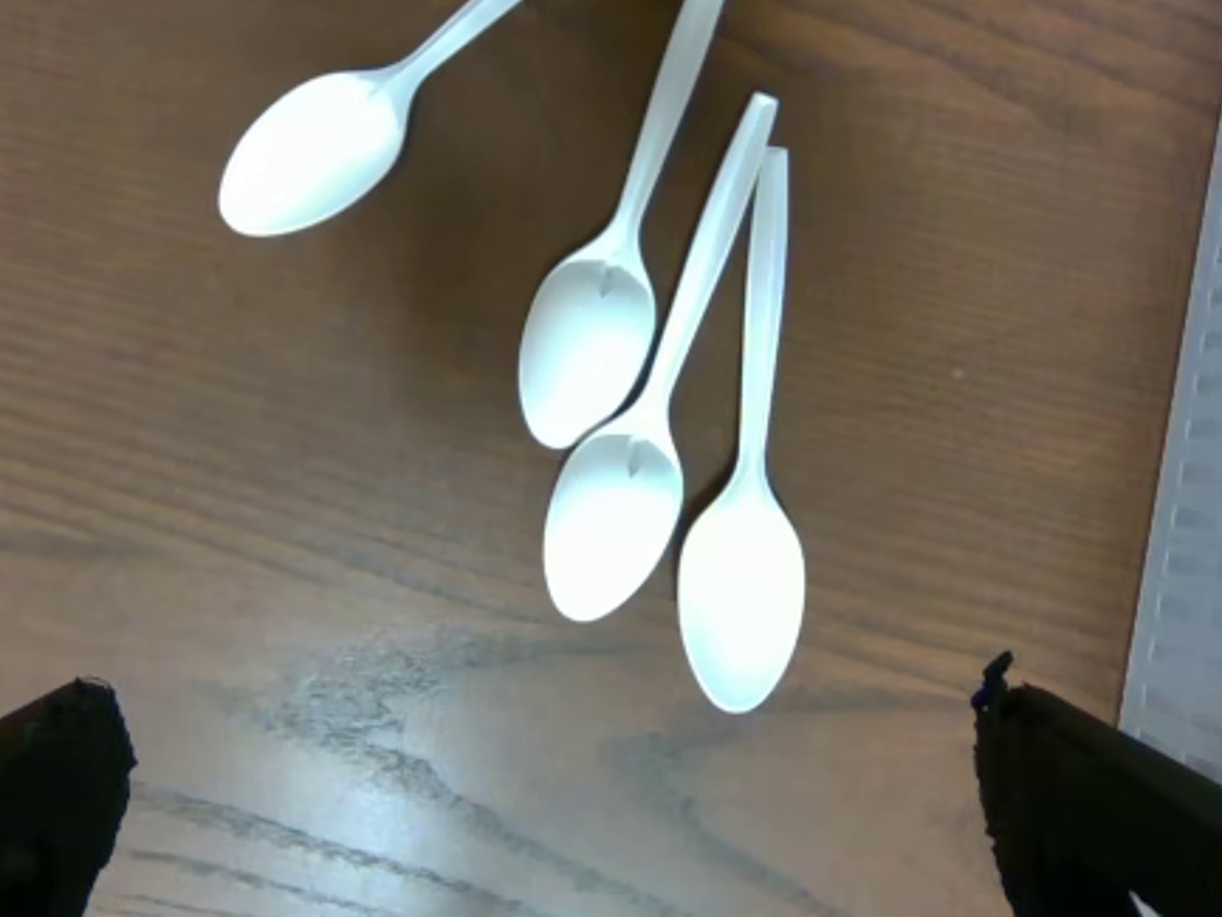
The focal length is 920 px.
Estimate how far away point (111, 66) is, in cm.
27.6
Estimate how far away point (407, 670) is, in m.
0.27
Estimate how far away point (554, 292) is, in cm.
27.6
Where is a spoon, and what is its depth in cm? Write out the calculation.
Pixel: (613, 506)
Edges: (578, 618), (751, 99)
Size in the image = sqrt((751 - 578)^2 + (618 - 99)^2) = 547 px
Real size: about 16.8 cm
Depth = focal length * real size / size in the image = 920 * 16.8 / 547 = 28.3 cm
